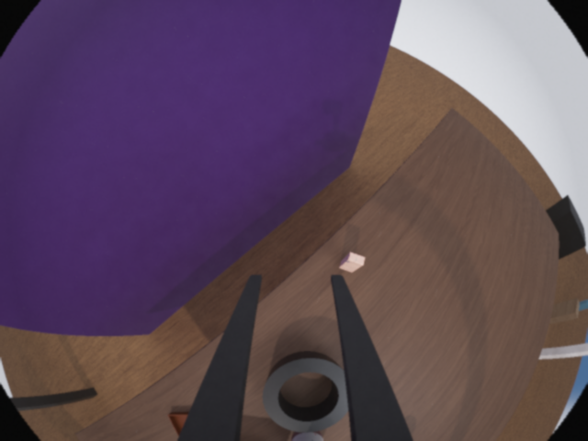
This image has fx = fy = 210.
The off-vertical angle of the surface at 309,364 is 90 deg.
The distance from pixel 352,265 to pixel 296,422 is 23 centimetres.
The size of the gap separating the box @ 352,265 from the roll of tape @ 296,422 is 13 centimetres.
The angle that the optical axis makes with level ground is 66 deg.
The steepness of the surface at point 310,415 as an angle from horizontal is 90 deg.
